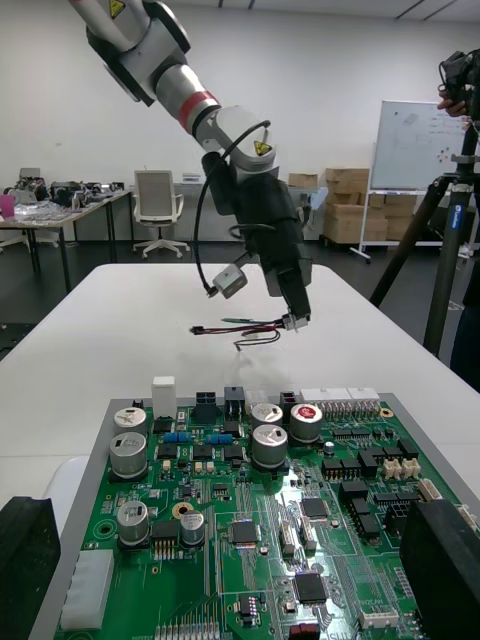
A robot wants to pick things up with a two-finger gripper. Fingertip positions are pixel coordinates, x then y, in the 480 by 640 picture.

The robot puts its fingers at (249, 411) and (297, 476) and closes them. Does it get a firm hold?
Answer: Yes

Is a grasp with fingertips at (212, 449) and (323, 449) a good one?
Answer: No

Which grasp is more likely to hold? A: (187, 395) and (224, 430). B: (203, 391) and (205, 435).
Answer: B

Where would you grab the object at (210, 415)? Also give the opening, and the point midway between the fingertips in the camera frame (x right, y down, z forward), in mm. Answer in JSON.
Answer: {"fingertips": [[195, 438], [199, 389]], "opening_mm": 50, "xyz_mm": [-22, 55, 238]}

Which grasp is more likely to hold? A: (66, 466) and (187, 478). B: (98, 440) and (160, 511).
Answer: A

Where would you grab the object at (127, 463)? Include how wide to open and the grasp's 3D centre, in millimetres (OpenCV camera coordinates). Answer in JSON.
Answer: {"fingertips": [[96, 465], [162, 462]], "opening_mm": 33, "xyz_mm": [-52, 71, 195]}

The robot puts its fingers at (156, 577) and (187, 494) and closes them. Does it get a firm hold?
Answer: Yes

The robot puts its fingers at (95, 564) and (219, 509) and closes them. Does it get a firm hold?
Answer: No

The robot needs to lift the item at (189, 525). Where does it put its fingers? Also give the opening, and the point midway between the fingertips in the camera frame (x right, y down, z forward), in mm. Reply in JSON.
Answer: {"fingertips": [[153, 598], [164, 478]], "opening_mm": 56, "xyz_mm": [-31, 87, 162]}

